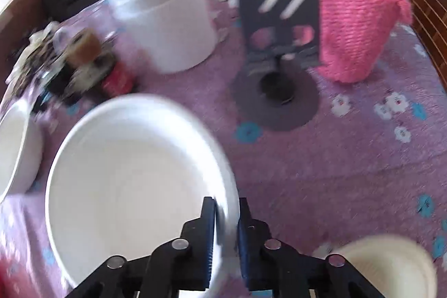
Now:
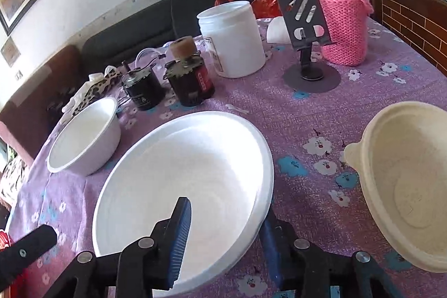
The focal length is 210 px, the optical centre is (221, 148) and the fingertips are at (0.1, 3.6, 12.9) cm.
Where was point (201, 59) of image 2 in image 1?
[112, 58]
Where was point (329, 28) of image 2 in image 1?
[324, 28]
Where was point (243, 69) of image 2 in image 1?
[176, 63]
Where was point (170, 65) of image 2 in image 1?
[73, 75]
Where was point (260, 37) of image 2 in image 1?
[209, 12]
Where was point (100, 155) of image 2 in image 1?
[28, 171]
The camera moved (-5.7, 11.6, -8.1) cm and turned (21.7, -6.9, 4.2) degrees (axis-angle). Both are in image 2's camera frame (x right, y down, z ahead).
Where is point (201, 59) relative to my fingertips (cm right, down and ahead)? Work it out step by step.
Same point in image 1: (112, 58)
Lens distortion: significant, but it mostly cancels in the depth
Corrected for the turn = (112, 58) rotated by (-21.7, 6.9, -4.2) degrees = (146, 151)
Parallax in y = 151 − 59 = 92 px
Pixels from centre = 151 − 148 = 3 px
Depth = (focal length × move down − pixels from centre × move ahead) / parallax = (210 × 11.6 − 3 × (-8.1)) / 92 = (2436 − (-24.3)) / 92 = 2460.3 / 92 = 26.7 cm
Right of the camera ≈ -2.7 cm
Down from the camera ≈ -12.0 cm
Offset = (right, down, depth) − fingertips = (-2.7, -12.0, 26.7) − (0.1, 3.6, 12.9) = (-2.8, -15.6, 13.8) cm
Is that point where the fingertips would close? no
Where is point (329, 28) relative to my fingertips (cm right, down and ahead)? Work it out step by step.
Same point in image 1: (324, 28)
Lens distortion: too large to triangulate
Depth ≈ 22.2 cm
Right of the camera ≈ 14.7 cm
Down from the camera ≈ -16.2 cm
Offset = (right, down, depth) − fingertips = (14.7, -16.2, 22.2) − (0.1, 3.6, 12.9) = (14.6, -19.8, 9.3) cm
Is that point where the fingertips would close? no
